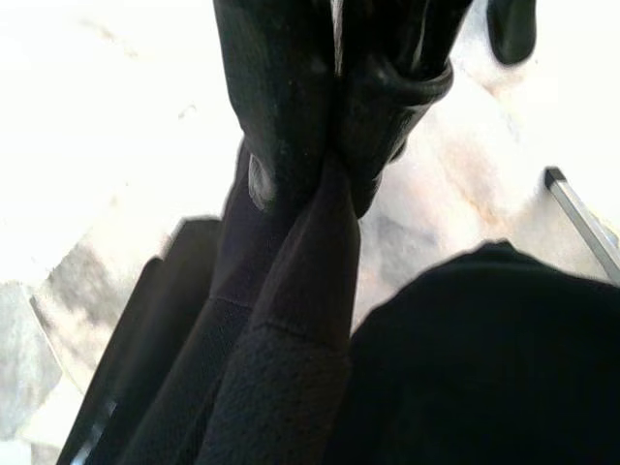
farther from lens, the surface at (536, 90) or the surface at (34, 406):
the surface at (34, 406)
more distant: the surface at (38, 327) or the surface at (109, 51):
the surface at (38, 327)
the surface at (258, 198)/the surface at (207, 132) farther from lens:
the surface at (207, 132)
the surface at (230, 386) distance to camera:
60 mm
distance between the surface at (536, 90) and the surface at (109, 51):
728 mm
